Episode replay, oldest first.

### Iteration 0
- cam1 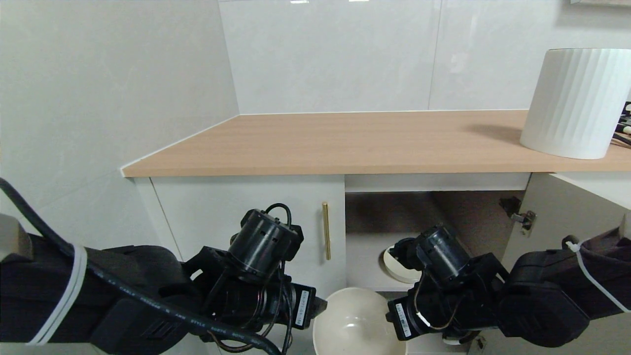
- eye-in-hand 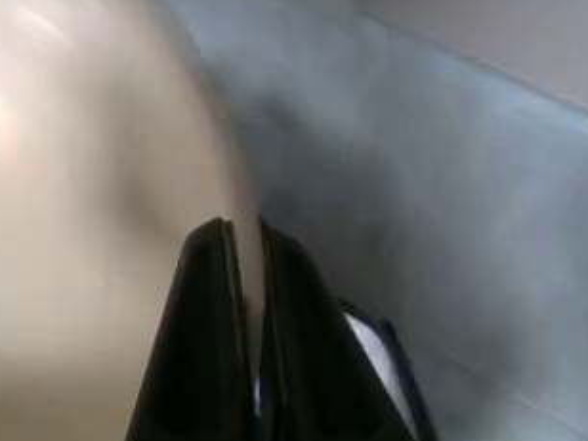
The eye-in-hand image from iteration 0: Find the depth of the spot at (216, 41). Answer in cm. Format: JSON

{"answer_cm": 70}


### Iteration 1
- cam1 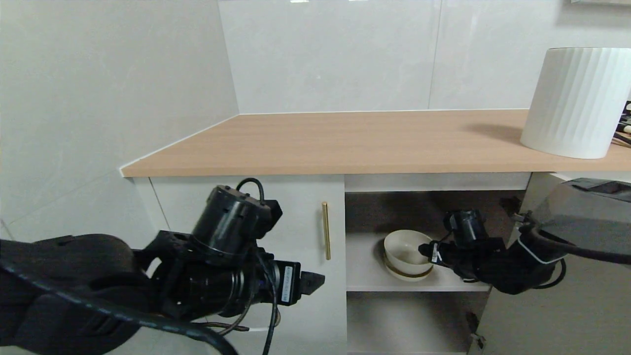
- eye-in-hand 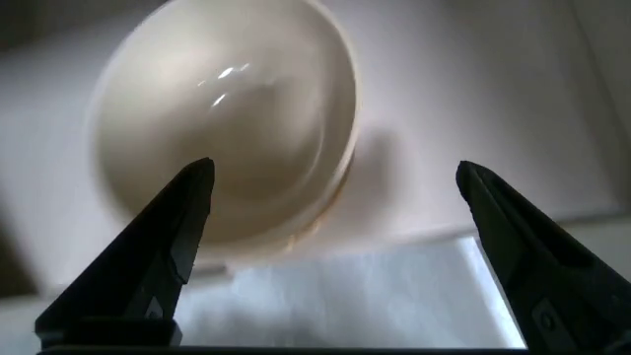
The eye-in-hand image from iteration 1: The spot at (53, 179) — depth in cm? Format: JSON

{"answer_cm": 28}

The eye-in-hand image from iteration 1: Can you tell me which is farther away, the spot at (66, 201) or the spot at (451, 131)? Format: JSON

{"answer": "spot at (66, 201)"}

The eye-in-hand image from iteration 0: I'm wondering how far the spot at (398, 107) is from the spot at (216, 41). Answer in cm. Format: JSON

{"answer_cm": 21}

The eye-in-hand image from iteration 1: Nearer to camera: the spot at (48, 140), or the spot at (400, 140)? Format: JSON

{"answer": "spot at (400, 140)"}

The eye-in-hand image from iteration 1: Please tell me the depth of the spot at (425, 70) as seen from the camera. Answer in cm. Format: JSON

{"answer_cm": 25}

